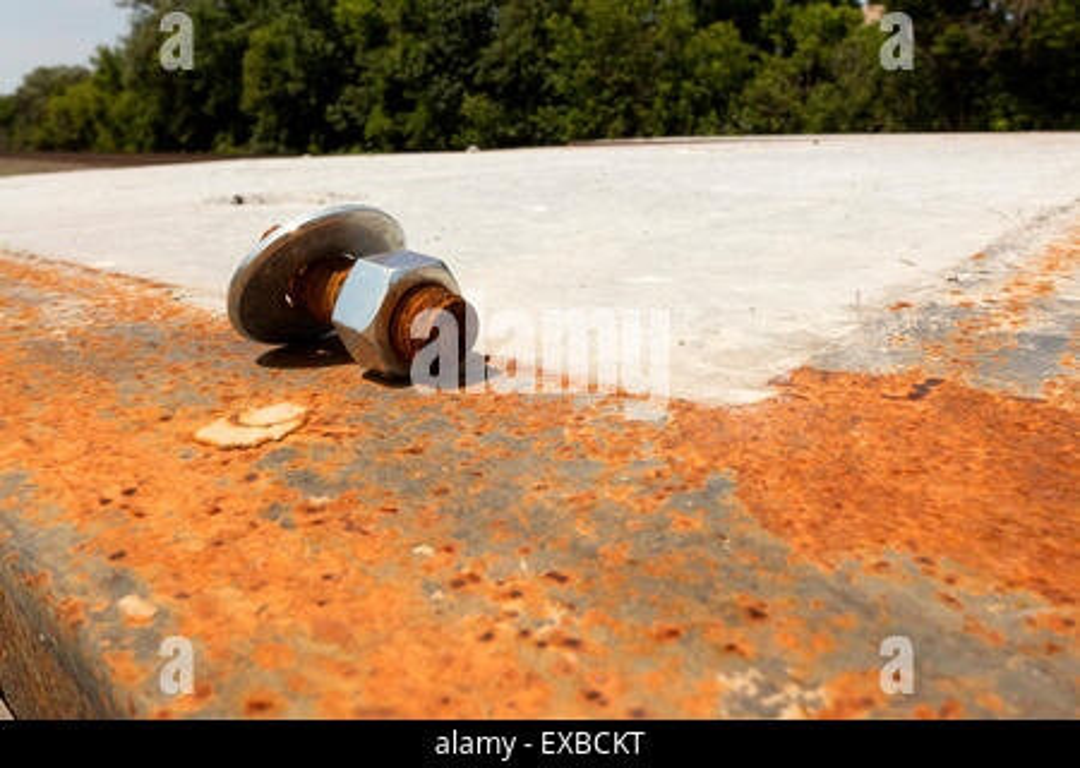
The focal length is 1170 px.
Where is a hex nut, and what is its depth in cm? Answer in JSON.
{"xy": [380, 306], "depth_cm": 20.5}
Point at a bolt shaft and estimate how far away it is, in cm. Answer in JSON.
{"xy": [404, 315], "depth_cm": 20.8}
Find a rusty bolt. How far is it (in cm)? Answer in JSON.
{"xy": [349, 291], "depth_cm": 21.2}
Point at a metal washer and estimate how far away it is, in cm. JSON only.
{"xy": [296, 255], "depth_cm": 22.6}
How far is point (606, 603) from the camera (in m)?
0.149
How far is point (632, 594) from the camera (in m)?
0.150
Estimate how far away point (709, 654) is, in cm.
14.2
